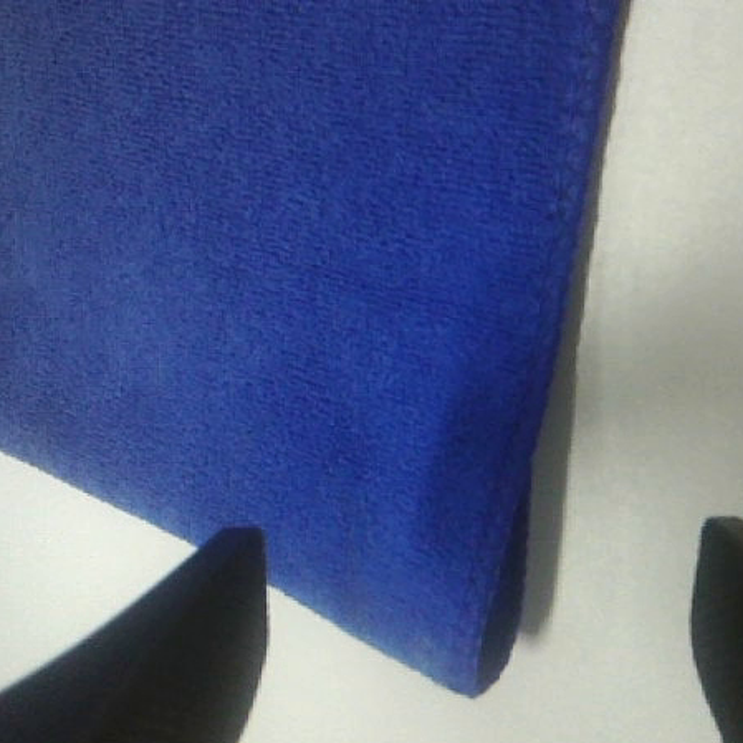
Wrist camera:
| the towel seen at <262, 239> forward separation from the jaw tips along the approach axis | 2.3 inches |
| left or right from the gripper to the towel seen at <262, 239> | Left |
